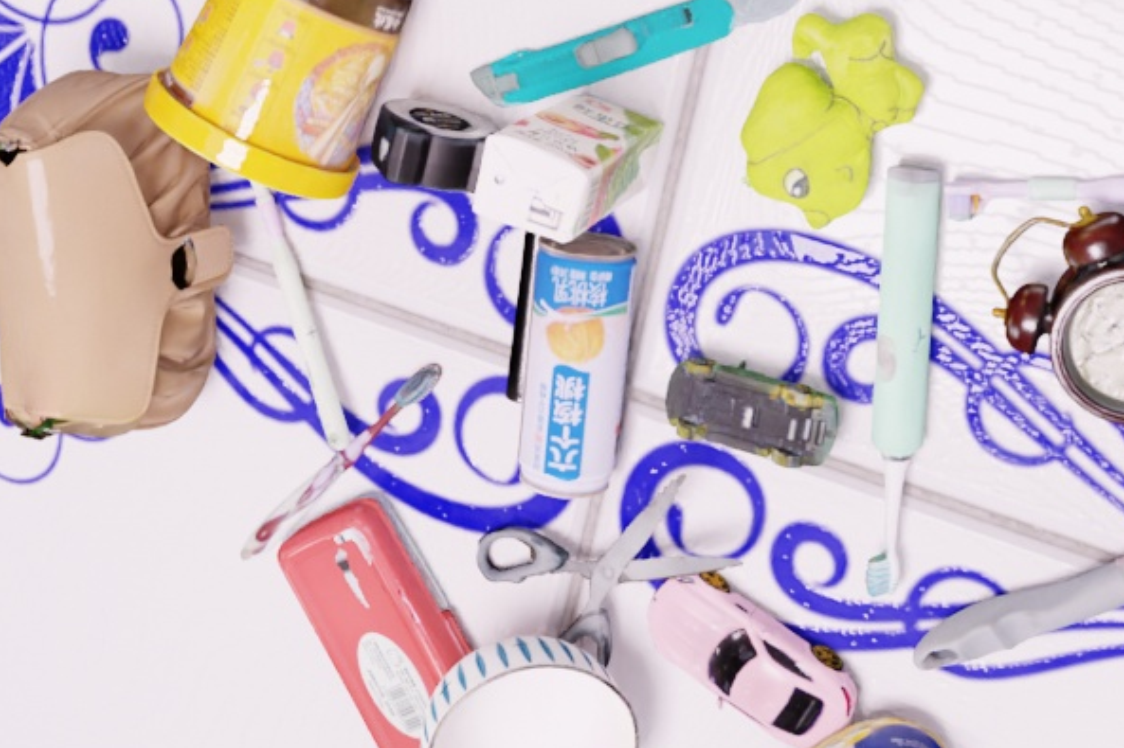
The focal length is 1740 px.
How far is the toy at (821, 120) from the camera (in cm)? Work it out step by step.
Edge pixels: (883, 15), (770, 198)
Physical size across the view ≈ 10.5 cm
Apparent size = √((883 - 770)² + (198 - 15)²) = 215 px
Depth = focal length × physical size / apparent size = 1740 × 10.5 / 215 = 85.0 cm
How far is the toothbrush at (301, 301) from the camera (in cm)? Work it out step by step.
Edge pixels: (263, 186), (343, 450)
Physical size across the view ≈ 15.7 cm
Apparent size = √((343 - 263)² + (450 - 186)²) = 276 px
Depth = focal length × physical size / apparent size = 1740 × 15.7 / 276 = 99.0 cm
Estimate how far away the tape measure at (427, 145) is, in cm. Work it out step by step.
Edge pixels: (374, 128), (498, 128)
Physical size across the view ≈ 6.6 cm
Apparent size = 498 - 374 = 124 px
Depth = focal length × physical size / apparent size = 1740 × 6.6 / 124 = 92.6 cm
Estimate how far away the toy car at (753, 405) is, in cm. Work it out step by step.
Edge pixels: (667, 388), (835, 437)
Physical size across the view ≈ 9.0 cm
Apparent size = √((835 - 667)² + (437 - 388)²) = 175 px
Depth = focal length × physical size / apparent size = 1740 × 9.0 / 175 = 89.5 cm
